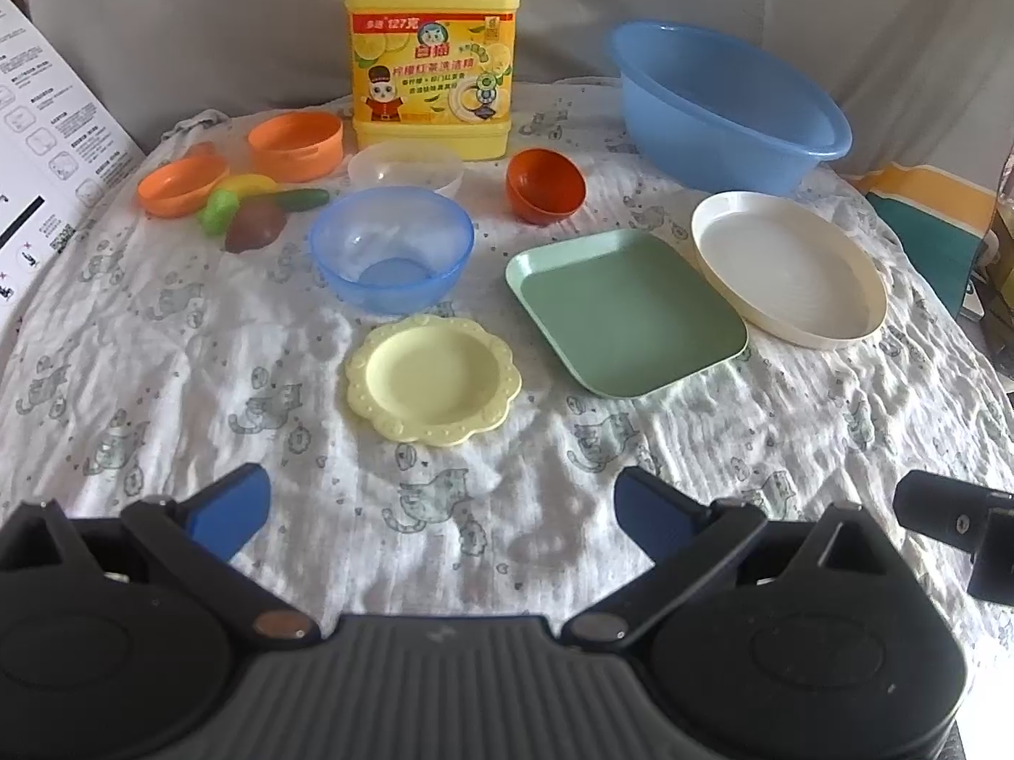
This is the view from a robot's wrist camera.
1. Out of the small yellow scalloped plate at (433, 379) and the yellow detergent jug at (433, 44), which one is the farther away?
The yellow detergent jug is more distant.
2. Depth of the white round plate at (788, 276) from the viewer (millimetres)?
381mm, roughly.
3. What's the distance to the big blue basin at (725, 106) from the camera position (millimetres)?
It's about 553mm away.
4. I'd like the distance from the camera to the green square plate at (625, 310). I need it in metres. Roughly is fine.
The camera is 0.35m from the green square plate at (625, 310).
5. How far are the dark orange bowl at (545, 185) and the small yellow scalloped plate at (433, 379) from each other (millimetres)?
It's about 208mm.
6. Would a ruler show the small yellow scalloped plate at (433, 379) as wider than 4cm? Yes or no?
yes
